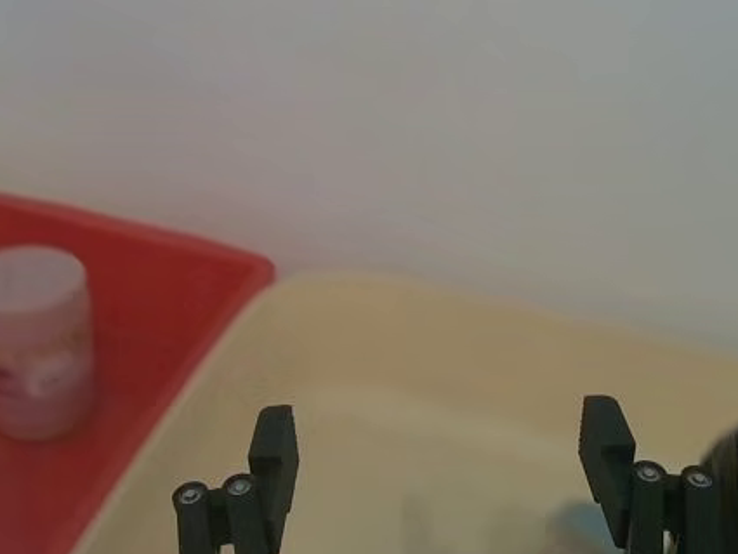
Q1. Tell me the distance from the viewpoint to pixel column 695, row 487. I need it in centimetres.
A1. The camera is 14.1 centimetres from pixel column 695, row 487.

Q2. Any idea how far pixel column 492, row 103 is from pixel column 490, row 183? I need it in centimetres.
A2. About 4.4 centimetres apart.

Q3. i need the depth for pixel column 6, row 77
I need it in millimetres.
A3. Close to 392 millimetres.

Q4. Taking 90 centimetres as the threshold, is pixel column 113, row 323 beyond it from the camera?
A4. nope

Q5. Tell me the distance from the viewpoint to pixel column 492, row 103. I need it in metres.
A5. I'd say 0.342 metres.

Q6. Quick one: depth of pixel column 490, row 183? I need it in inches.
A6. Somewhere near 14.4 inches.

